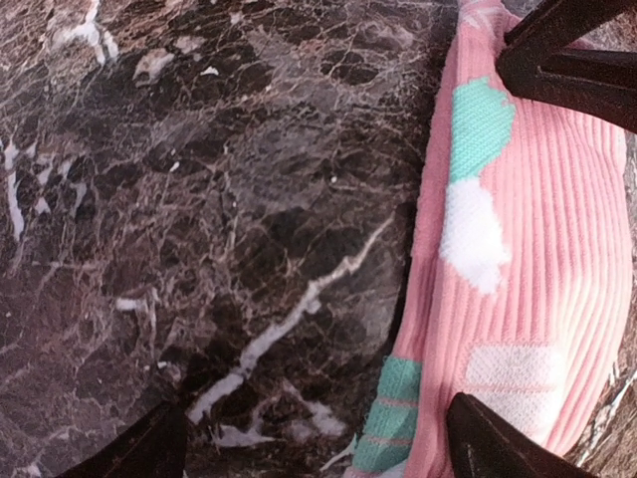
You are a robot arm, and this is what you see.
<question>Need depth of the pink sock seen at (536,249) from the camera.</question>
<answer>approx. 95 millimetres</answer>
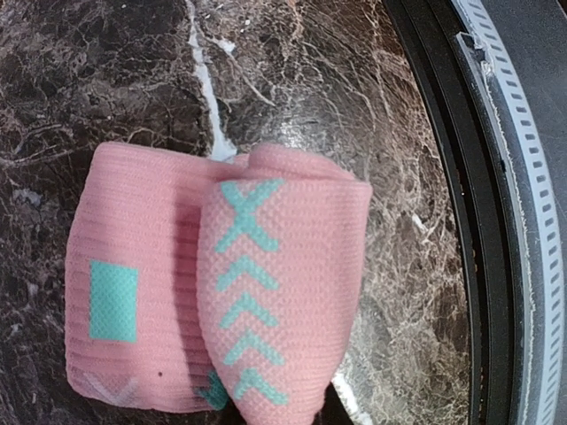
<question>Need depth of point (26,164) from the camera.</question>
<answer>approx. 97 millimetres</answer>
